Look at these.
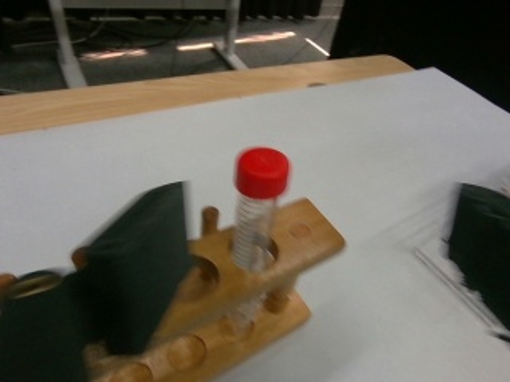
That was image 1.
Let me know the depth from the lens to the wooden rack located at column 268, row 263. I'd say 6.2 inches.
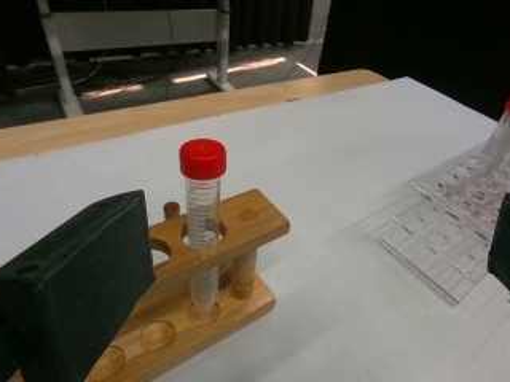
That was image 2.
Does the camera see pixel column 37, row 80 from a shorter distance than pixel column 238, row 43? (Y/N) Y
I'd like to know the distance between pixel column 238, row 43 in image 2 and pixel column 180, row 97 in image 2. The distance is about 32.7 inches.
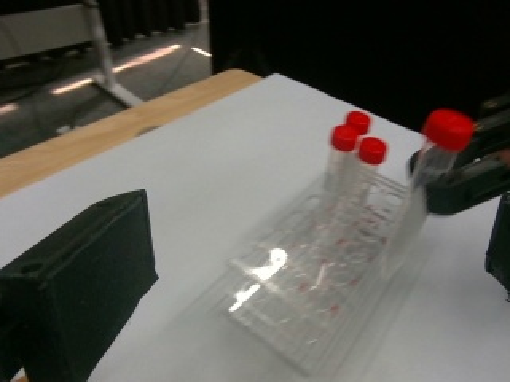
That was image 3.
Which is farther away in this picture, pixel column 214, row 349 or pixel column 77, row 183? Pixel column 77, row 183 is more distant.
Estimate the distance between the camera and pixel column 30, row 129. 60.2 inches, roughly.
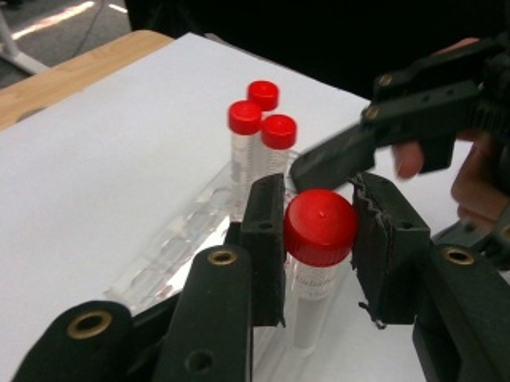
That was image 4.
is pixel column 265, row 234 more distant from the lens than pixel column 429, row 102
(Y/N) N
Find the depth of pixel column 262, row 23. 44.9 inches or so.
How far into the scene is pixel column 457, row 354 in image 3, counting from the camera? 10.1 inches or so.
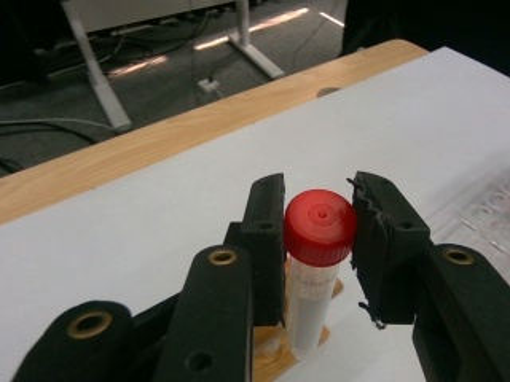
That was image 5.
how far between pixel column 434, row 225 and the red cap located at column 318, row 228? Roughly 11.7 inches in a straight line.
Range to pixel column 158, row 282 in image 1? 3.0 inches.
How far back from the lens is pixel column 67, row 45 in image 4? Estimated at 67.0 inches.
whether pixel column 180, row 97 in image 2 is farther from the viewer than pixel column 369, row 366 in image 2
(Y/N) Y
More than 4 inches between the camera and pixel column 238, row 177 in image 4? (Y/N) Y
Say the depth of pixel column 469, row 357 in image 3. 10.0 inches or so.
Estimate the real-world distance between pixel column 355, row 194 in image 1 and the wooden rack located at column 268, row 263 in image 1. Looks like 7.5 inches.
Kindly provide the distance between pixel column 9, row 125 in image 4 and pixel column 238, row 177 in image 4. Around 12.5 inches, point to point.
